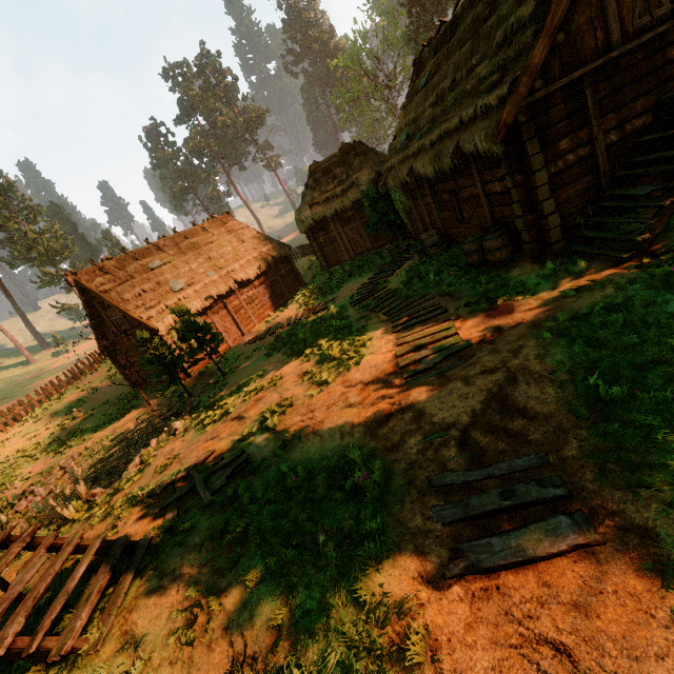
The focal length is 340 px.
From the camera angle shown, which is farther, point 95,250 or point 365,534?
point 95,250

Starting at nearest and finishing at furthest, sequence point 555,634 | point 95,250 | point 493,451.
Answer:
point 555,634
point 493,451
point 95,250

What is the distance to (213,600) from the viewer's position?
431 centimetres

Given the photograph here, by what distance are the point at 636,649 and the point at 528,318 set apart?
5.40 meters

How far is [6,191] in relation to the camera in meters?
55.4

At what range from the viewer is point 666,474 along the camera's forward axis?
3.21 metres

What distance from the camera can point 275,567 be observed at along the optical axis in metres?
4.21

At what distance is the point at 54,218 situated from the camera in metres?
66.1

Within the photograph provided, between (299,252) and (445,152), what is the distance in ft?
88.8

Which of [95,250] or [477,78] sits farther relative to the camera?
[95,250]

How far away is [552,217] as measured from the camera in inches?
331

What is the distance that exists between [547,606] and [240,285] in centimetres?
2235

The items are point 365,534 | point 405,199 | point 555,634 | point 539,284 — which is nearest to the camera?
point 555,634

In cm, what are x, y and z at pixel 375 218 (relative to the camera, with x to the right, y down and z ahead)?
(211, -650, 1850)

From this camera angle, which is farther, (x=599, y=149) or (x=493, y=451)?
(x=599, y=149)

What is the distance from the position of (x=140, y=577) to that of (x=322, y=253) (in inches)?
819

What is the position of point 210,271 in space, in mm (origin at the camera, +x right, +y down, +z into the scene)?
(-8231, -4269, 21859)

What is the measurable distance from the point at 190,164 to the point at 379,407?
7631 centimetres

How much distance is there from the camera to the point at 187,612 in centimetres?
429

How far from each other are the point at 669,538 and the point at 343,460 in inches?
149

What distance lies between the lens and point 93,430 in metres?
18.6

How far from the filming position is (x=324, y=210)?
69.9ft

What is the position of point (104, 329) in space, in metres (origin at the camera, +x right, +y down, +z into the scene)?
(-15.20, -0.52, 22.06)
